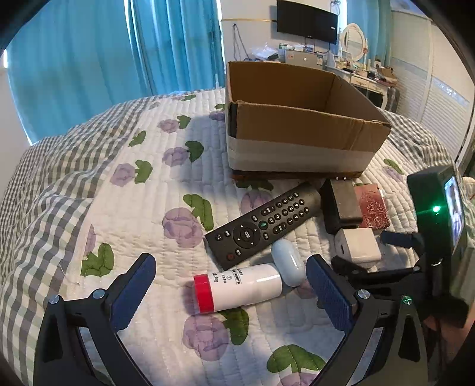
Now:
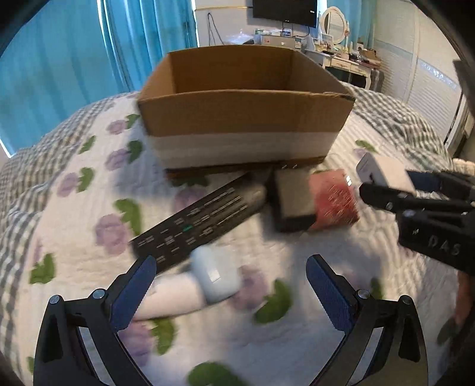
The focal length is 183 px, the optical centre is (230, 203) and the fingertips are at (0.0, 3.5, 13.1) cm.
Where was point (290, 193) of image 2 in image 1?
[341, 201]
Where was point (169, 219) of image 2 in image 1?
[245, 216]
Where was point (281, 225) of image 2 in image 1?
[335, 227]
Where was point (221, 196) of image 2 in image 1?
[289, 198]
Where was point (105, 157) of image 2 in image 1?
[162, 153]
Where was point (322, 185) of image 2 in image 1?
[362, 196]
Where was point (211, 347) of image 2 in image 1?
[280, 333]
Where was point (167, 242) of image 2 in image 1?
[243, 237]
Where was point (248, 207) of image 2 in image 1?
[310, 210]
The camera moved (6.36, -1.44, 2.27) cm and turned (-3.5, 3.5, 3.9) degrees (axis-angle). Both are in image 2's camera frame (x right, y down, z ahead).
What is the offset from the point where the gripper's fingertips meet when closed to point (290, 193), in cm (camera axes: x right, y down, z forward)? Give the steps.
Same point in image 1: (341, 201)
Lens distortion: too large to triangulate
Estimated depth ~ 17.7 cm
Right of the camera ~ 6.0 cm
Down from the camera ~ -0.9 cm
From the fingertips = (right, down, depth) - fingertips = (6.0, -0.9, 17.7) - (0.0, 3.5, 13.1) = (6.0, -4.4, 4.6) cm
Would the fingertips close on that exact spot? no
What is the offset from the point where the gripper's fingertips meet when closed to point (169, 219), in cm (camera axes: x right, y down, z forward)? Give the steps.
Same point in image 1: (245, 216)
Lens distortion: small
Corrected for the turn = (245, 216) rotated by (3.5, -3.5, -3.9) degrees = (234, 204)
Shift in x = 234 - 169 = 65 px
Pixels from centre = 234 - 230 = 4 px
Depth = (focal length * move right - pixels from centre * move ahead) / shift = (183 * 6.36 - 4 * 2.27) / 65 = (1163.88 - 9.08) / 65 = 1154.8 / 65 = 17.8 cm
Right of the camera ~ -6.1 cm
Down from the camera ~ 1.6 cm
From the fingertips = (right, down, depth) - fingertips = (-6.1, 1.6, 17.8) - (0.0, 3.5, 13.1) = (-6.1, -1.9, 4.7) cm
Would the fingertips close on that exact spot? no
